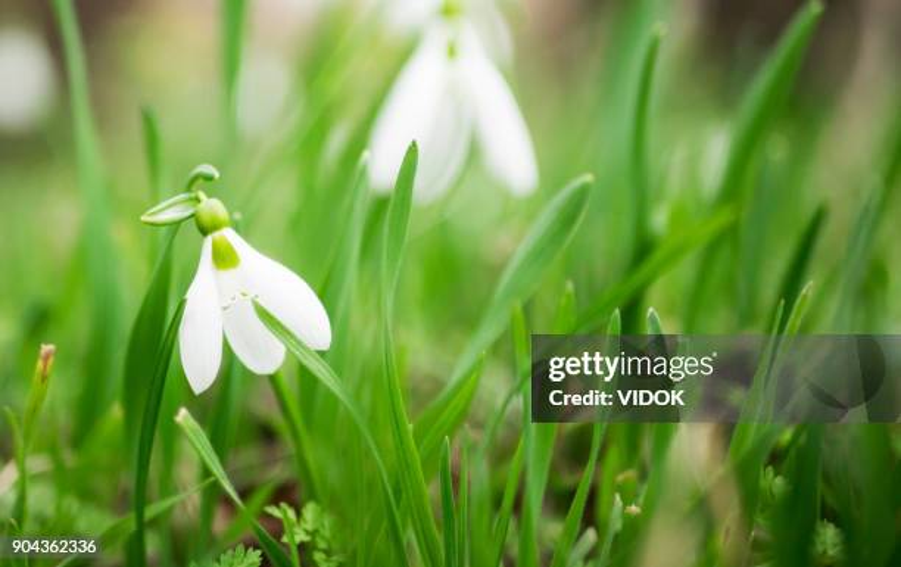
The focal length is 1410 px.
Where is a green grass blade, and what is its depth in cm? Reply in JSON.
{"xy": [642, 162], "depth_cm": 24.7}
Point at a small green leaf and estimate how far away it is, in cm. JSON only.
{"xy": [501, 305], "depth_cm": 21.9}
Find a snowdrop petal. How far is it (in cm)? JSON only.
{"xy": [423, 121], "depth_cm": 23.7}
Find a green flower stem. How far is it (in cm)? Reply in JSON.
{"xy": [296, 432], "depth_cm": 20.7}
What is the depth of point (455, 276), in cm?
31.5
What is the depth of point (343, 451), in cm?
21.8
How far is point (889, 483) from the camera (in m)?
0.192
